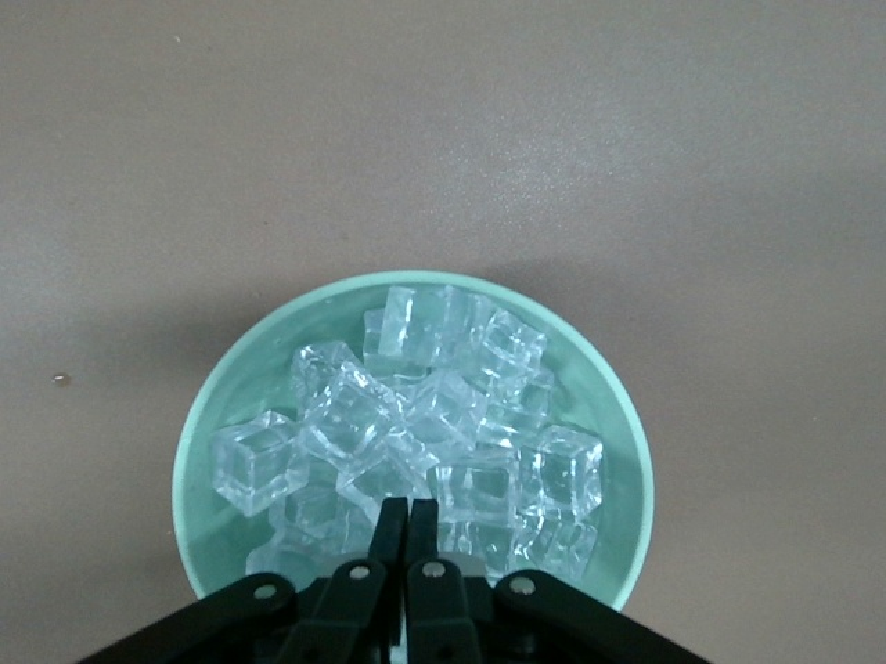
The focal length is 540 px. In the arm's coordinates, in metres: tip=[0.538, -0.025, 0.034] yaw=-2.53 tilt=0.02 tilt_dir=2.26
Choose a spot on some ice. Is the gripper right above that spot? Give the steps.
Ice: at (418, 432)
Spot straight below the gripper: (416, 475)
Gap right in the picture ≈ 0.003 m
Gap up in the picture ≈ 0.029 m
Picture right, in the arm's axes = (cos(yaw), sin(yaw)) = (cos(-2.53), sin(-2.53)) = (-0.819, -0.574)
Picture up, in the arm's axes = (-sin(yaw), cos(yaw)) = (0.574, -0.819)
Move = gap right × picture right + gap up × picture up = 0.003 × (-0.819, -0.574) + 0.029 × (0.574, -0.819) = (0.014, -0.025) m
New position = tip + move = (0.538, -0.025) + (0.014, -0.025) = (0.552, -0.050) m
Length of the move = √(0.014² + (-0.025)²) = 0.029 m
Lined up (within 0.02 m)? 0.029 ≥ 0.02, so no
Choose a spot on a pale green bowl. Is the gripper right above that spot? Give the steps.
Pale green bowl: at (616, 401)
Spot straight below the gripper: (416, 475)
Gap right in the picture ≈ 0.061 m
Gap up in the picture ≈ 0.040 m
Picture right, in the arm's axes = (cos(yaw), sin(yaw)) = (cos(-2.53), sin(-2.53)) = (-0.819, -0.574)
Picture up, in the arm's axes = (-sin(yaw), cos(yaw)) = (0.574, -0.819)
Move = gap right × picture right + gap up × picture up = 0.061 × (-0.819, -0.574) + 0.040 × (0.574, -0.819) = (-0.027, -0.068) m
New position = tip + move = (0.538, -0.025) + (-0.027, -0.068) = (0.511, -0.093) m
Length of the move = √((-0.027)² + (-0.068)²) = 0.073 m
Lined up (within 0.02 m)? 0.073 ≥ 0.02, so no
